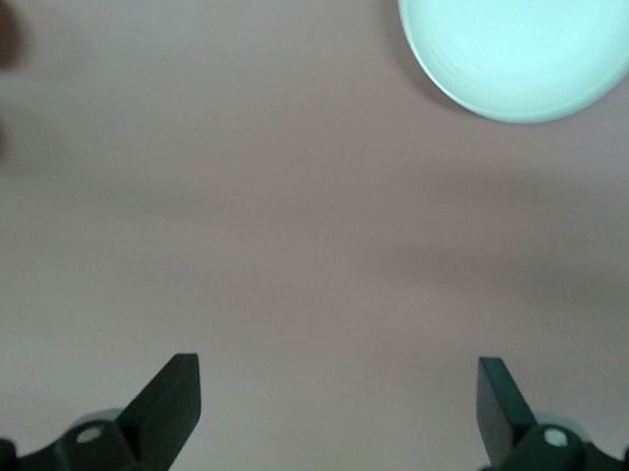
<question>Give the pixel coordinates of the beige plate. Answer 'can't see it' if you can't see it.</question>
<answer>can't see it</answer>
<question>At which pixel can you see the green plate, and how far away, in meters? Answer 'can't see it' if you can't see it.</question>
<answer>[530, 4], 0.433 metres</answer>
